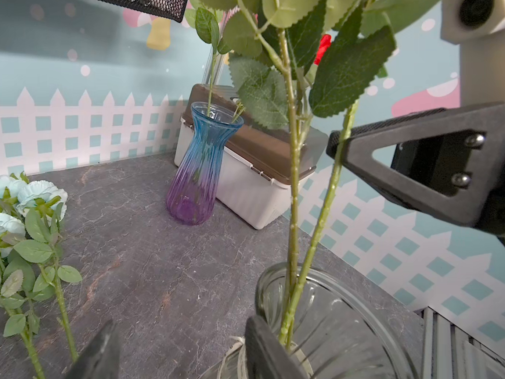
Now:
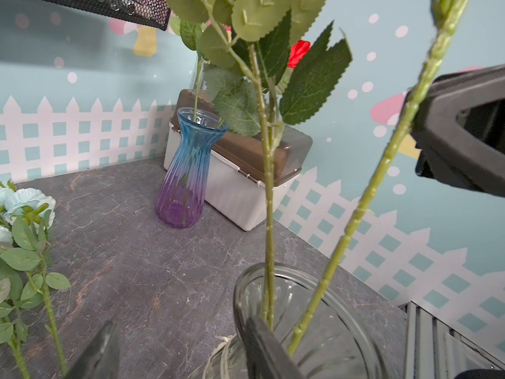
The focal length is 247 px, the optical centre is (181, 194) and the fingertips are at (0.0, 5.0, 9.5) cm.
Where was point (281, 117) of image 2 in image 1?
[310, 109]
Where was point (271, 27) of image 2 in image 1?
[305, 12]
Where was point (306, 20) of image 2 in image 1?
[341, 5]
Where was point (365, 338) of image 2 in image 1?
[395, 346]
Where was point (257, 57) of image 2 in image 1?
[287, 45]
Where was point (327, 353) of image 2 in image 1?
[351, 360]
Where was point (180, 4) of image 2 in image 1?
out of view
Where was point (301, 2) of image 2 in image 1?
out of view
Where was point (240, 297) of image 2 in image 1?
[262, 297]
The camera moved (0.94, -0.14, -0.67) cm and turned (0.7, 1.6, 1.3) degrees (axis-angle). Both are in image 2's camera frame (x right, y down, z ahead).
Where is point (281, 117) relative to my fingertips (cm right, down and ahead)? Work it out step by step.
In image 1: (310, 109)
Lens distortion: small
Without the rotation = (310, 109) rotated by (-0.7, -1.6, -1.3) degrees = (299, 111)
Shift in x = 299 - 281 = 18 px
Pixels from centre = 299 - 181 = 118 px
Depth = (focal length · move right - pixels from centre · move ahead) / shift = (247 · 0.94 - 118 · (-0.67)) / 18 = (232.18 - (-79.06)) / 18 = 311.24 / 18 = 17.3 cm
Right of the camera ≈ 7.0 cm
Down from the camera ≈ -5.0 cm
From the fingertips = (right, down, depth) - fingertips = (7.0, -5.0, 17.3) - (0.0, 5.0, 9.5) = (7.0, -10.0, 7.8) cm
Would the fingertips close on that exact spot? no
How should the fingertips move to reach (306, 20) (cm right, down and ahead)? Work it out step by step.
In image 1: (341, 5)
Lens distortion: small
Without the rotation = (341, 5) rotated by (-0.7, -1.6, -1.3) degrees = (326, 10)
Shift in x = 326 - 306 = 20 px
Pixels from centre = 326 - 181 = 145 px
Depth = (focal length · move right - pixels from centre · move ahead) / shift = (247 · 0.94 - 145 · (-0.67)) / 20 = (232.18 - (-97.15)) / 20 = 329.33 / 20 = 16.5 cm
Right of the camera ≈ 8.4 cm
Down from the camera ≈ -10.9 cm
From the fingertips = (right, down, depth) - fingertips = (8.4, -10.9, 16.5) - (0.0, 5.0, 9.5) = (8.4, -15.9, 7.0) cm
Would the fingertips close on that exact spot? no
